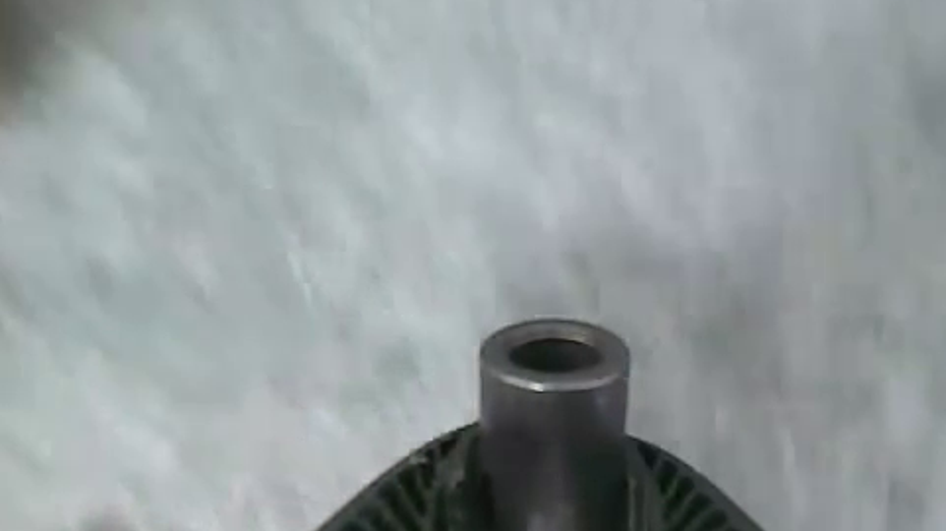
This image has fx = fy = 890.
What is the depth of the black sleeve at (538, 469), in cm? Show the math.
True size ~ 1.9 cm
Edge pixels: (483, 471), (628, 466)
Size in pixels = sqrt((628 - 483)**2 + (471 - 466)**2) = 145 px
Distance = focal length * true size / size in pixels = 890 * 1.9 / 145 = 11.7 cm
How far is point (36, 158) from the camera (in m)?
0.165
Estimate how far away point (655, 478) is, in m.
0.118
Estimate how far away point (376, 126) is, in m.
0.173
